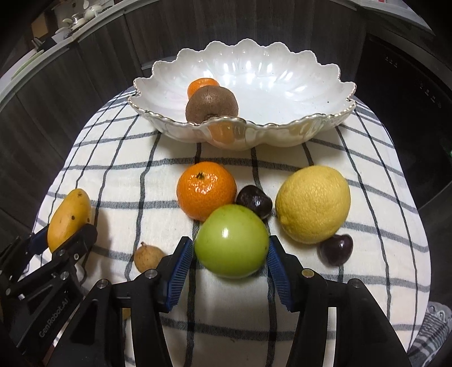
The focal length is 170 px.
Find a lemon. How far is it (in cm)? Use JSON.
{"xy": [313, 200], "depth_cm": 9.6}
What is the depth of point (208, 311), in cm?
10.8
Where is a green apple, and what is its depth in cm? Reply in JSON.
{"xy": [233, 241], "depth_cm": 9.4}
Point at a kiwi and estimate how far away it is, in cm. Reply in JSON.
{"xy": [211, 101], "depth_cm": 15.0}
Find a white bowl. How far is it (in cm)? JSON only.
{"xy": [289, 97], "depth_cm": 22.4}
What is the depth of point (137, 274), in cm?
12.2
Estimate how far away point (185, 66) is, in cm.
23.5
